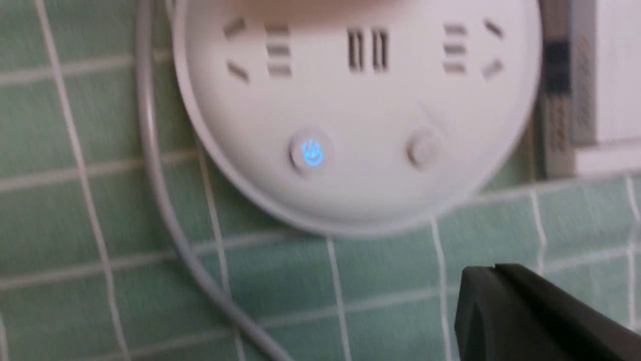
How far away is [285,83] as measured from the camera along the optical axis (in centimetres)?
15.7

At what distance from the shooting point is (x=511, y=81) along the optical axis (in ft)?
0.554

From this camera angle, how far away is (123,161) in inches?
7.29

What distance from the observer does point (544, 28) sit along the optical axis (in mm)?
180

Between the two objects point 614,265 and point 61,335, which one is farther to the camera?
point 614,265

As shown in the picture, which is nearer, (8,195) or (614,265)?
(8,195)

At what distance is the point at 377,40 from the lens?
0.522 ft

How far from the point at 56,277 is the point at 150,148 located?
7.1 cm

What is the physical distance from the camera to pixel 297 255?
0.201 meters

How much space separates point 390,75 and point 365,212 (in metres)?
0.051

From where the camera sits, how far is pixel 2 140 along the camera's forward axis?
0.583 feet

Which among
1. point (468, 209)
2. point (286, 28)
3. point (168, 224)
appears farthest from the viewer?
point (468, 209)

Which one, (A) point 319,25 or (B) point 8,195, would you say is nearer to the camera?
(A) point 319,25

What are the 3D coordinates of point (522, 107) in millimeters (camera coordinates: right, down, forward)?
(76, -30, 174)

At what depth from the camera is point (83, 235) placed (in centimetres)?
18.9

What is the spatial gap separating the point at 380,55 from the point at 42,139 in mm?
136

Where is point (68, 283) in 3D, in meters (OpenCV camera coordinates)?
(-0.107, 0.041, 0.191)

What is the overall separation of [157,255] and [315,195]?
78 millimetres

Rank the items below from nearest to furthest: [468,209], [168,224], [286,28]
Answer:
[286,28], [168,224], [468,209]

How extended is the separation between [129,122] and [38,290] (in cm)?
8.1

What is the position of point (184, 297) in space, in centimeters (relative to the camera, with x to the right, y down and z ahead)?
(-6.0, 4.9, 19.8)

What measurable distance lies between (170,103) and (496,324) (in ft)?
0.481

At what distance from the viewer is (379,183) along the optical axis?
168 mm
